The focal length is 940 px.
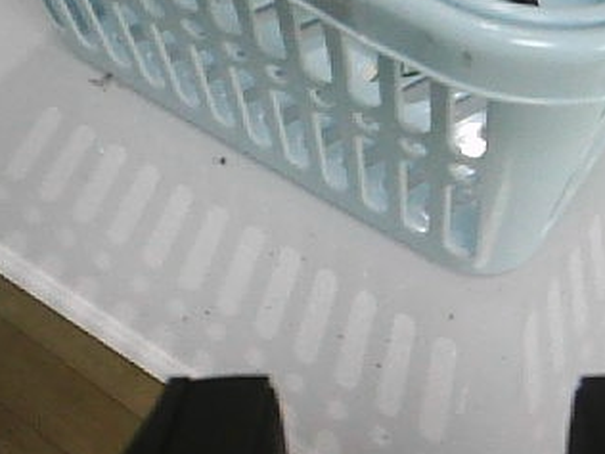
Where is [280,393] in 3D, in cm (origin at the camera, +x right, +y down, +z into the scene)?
(-0.8, 6.5, 37.4)

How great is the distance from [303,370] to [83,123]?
6.30 inches

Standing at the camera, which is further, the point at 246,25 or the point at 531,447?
the point at 531,447

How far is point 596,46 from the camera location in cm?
21.5

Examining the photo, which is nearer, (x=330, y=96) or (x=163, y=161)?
(x=330, y=96)

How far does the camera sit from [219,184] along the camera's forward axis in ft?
1.390

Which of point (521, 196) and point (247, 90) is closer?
point (521, 196)

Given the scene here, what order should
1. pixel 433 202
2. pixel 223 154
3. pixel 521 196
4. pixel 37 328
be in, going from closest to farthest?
pixel 521 196 < pixel 433 202 < pixel 223 154 < pixel 37 328

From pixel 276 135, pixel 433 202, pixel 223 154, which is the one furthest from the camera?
pixel 223 154

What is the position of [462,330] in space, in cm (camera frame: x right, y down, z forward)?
(6.5, 4.2, 38.0)

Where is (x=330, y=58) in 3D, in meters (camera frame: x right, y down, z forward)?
(0.009, -0.055, 0.304)

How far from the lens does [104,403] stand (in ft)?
3.923

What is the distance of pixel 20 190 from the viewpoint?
42.8cm

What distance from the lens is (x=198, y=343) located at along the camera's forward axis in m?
0.386

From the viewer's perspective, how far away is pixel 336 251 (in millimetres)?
403

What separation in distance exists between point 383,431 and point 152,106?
0.619ft

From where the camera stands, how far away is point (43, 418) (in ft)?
3.902

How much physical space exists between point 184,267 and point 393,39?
0.640 ft

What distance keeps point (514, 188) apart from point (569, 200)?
111 mm

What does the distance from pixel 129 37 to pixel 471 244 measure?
0.537 feet

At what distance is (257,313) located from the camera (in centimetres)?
39.1

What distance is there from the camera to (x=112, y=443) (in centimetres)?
116.9

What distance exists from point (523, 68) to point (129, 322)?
0.225 metres
